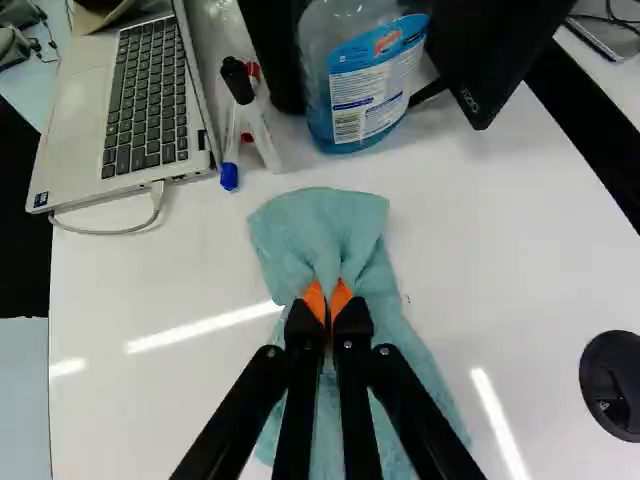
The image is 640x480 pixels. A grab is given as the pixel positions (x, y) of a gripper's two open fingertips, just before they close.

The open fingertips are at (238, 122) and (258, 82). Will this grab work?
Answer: Yes

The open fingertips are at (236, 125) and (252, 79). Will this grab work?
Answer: Yes

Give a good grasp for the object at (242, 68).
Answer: [[237, 125], [257, 80]]

